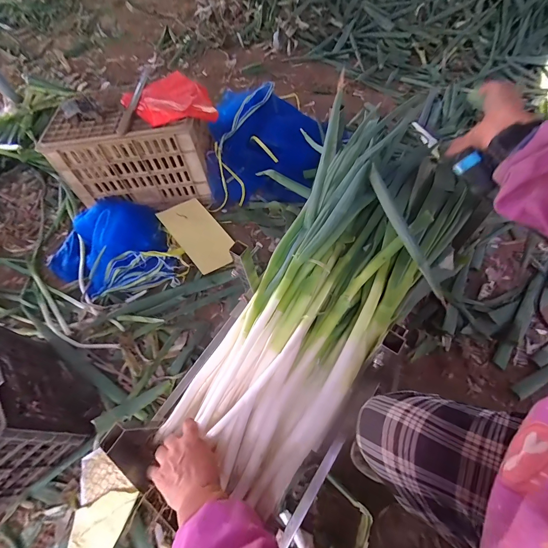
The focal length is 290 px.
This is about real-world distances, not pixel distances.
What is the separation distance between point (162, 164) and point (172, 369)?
25.81 inches

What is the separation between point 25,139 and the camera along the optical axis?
4.284 feet

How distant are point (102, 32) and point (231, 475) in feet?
9.02

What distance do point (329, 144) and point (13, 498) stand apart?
1048 millimetres

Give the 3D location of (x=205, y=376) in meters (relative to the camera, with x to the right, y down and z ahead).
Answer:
(-0.137, 0.206, 0.588)

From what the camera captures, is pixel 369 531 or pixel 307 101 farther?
pixel 307 101

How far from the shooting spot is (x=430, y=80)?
140.8 centimetres

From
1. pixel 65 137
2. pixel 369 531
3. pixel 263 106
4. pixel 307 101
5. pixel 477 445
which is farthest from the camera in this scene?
pixel 307 101

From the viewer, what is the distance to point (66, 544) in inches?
25.04

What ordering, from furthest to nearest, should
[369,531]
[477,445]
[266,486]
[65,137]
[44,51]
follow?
1. [44,51]
2. [65,137]
3. [369,531]
4. [266,486]
5. [477,445]

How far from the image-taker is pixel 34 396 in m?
0.67

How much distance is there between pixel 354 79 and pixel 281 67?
0.43 m

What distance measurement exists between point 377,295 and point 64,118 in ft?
3.59

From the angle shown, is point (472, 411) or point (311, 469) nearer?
point (472, 411)

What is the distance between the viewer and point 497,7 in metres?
1.53

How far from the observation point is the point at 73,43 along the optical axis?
1952mm

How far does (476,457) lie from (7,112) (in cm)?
213.8

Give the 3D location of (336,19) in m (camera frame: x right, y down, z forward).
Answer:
(0.359, -1.460, 1.676)

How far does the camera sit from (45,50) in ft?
6.21

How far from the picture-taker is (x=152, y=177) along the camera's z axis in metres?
1.00

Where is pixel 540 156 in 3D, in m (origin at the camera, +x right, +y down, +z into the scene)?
(0.306, -0.136, 0.336)

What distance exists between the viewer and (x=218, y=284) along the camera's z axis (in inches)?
36.82

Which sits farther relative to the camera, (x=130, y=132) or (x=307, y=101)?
(x=307, y=101)
